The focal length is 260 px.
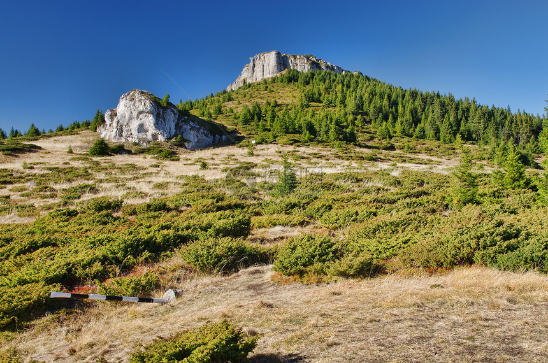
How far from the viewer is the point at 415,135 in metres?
68.7

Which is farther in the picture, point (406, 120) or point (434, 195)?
point (406, 120)

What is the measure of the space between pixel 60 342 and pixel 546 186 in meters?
17.6

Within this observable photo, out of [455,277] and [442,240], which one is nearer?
[455,277]

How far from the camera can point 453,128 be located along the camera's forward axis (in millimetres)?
75250

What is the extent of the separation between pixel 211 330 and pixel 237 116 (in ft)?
228

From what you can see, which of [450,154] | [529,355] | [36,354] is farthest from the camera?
[450,154]

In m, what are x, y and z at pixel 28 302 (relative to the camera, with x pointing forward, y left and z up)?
(4.66, 4.43, -2.18)

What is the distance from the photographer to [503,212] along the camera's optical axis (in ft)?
30.7

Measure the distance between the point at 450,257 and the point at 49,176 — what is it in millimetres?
32157

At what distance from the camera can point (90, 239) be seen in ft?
27.5

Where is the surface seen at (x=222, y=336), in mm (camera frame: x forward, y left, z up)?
(2773, 558, -1666)

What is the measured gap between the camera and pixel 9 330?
4.37 meters

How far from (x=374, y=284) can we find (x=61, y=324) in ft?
19.0

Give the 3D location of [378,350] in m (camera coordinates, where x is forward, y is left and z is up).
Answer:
(2.90, -1.17, -1.90)

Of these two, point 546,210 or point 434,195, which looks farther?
point 434,195

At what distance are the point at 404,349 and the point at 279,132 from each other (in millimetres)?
53836

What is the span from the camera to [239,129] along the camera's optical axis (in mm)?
61125

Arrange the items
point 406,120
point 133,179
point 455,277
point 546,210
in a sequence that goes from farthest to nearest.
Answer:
point 406,120 > point 133,179 > point 546,210 > point 455,277

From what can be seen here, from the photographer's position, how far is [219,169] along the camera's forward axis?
29.8 meters

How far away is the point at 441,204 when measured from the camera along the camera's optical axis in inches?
498

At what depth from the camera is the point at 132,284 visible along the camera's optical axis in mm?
5379

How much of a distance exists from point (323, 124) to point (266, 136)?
1235cm
